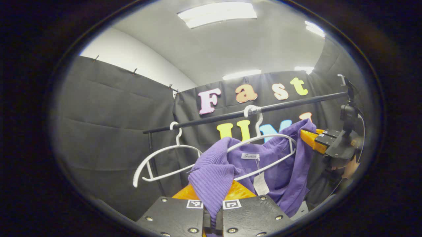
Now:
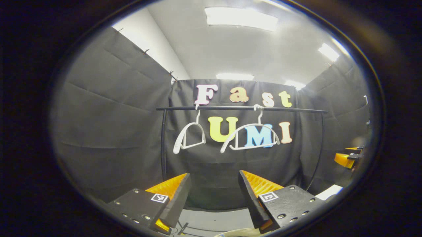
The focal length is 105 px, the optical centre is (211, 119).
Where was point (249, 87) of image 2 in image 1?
[255, 82]
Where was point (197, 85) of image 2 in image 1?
[199, 93]
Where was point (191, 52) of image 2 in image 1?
[188, 60]
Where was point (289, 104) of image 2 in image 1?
[305, 91]
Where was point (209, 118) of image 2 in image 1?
[218, 127]
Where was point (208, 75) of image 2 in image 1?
[214, 79]
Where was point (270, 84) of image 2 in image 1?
[278, 73]
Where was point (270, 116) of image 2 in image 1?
[287, 111]
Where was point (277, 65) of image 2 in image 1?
[278, 52]
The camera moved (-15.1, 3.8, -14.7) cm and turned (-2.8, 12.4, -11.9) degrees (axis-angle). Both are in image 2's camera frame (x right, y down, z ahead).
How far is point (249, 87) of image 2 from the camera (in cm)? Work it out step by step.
In image 1: (255, 82)
Lens distortion: too large to triangulate
Depth by eye ≈ 133.7 cm
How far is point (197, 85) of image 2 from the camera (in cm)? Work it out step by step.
In image 1: (199, 93)
Lens distortion: too large to triangulate
Depth by eye ≈ 141.2 cm
